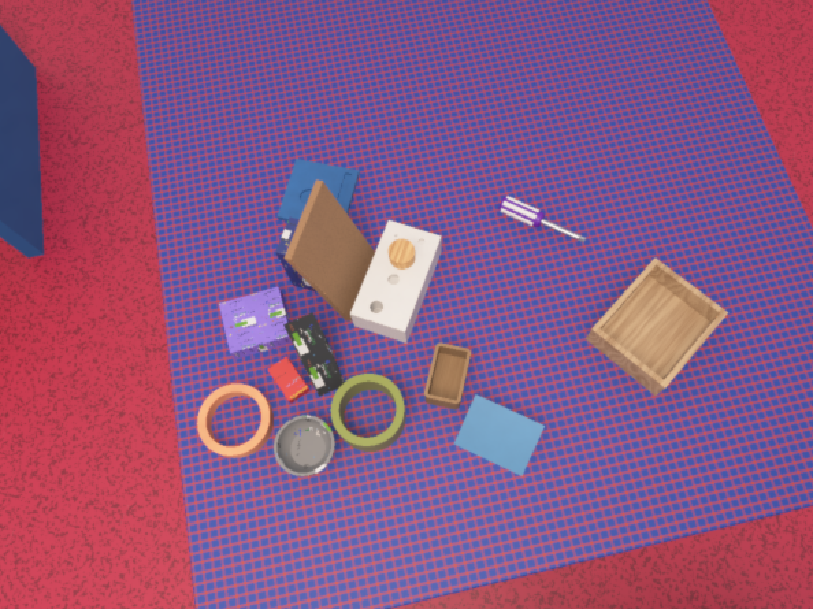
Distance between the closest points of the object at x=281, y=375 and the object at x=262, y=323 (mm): 23
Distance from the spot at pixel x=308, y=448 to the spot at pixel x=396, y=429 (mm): 130
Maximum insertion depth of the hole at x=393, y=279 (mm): 9
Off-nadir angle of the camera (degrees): 21
